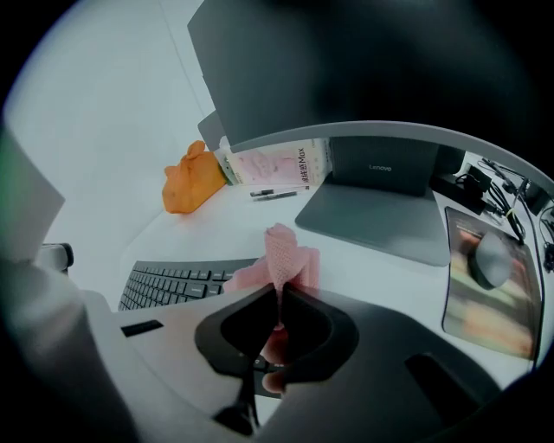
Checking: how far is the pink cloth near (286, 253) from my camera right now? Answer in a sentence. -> From where the picture was taken, the pink cloth near (286, 253) is about 0.09 m away.
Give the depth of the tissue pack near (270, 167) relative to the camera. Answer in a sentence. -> From the viewpoint of this photo, the tissue pack near (270, 167) is 0.30 m away.
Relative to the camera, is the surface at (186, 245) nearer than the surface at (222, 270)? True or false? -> False
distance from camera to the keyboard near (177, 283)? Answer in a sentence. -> The camera's distance to the keyboard near (177, 283) comes out to 0.15 m.
